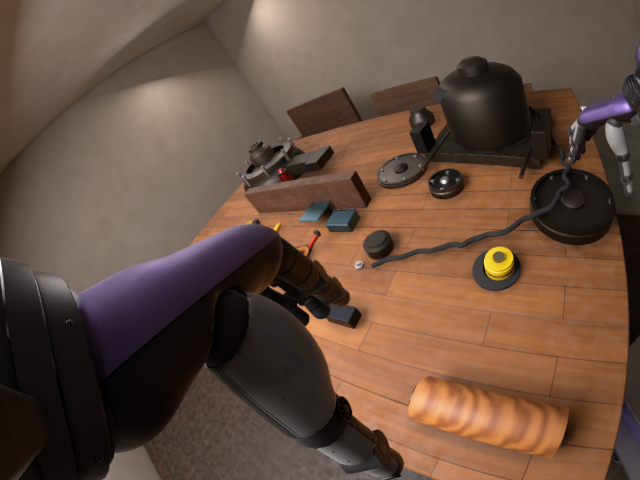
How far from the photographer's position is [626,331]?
38.7cm

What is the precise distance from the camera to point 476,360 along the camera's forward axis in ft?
1.979

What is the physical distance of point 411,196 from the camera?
3.871 feet

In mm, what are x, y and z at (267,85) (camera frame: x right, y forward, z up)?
(-810, 4000, 2383)

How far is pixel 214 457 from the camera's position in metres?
1.549

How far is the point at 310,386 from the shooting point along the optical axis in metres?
0.129

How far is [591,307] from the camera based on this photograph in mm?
489

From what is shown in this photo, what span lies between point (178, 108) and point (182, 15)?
129.4 centimetres

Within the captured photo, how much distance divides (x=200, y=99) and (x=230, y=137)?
29.20 inches

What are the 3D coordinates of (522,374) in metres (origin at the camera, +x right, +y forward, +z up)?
(0.470, 0.510, -0.312)

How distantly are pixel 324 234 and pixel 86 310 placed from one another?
125.2 centimetres

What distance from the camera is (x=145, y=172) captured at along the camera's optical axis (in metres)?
3.126

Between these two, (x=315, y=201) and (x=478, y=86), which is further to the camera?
(x=315, y=201)

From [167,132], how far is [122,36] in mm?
1488

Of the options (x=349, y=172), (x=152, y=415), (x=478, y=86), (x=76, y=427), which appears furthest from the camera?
(x=349, y=172)

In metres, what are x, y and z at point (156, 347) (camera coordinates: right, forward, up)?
(-0.054, 0.081, -0.035)

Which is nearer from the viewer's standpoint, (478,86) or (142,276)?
(142,276)

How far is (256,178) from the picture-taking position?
6.235 ft

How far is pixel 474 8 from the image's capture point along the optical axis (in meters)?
1.878

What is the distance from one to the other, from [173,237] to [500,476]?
3.872 meters

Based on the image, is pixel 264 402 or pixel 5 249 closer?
pixel 264 402

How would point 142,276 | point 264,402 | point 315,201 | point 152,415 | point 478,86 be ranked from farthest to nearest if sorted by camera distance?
point 315,201 → point 478,86 → point 264,402 → point 142,276 → point 152,415

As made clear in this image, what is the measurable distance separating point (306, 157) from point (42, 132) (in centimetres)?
318.5
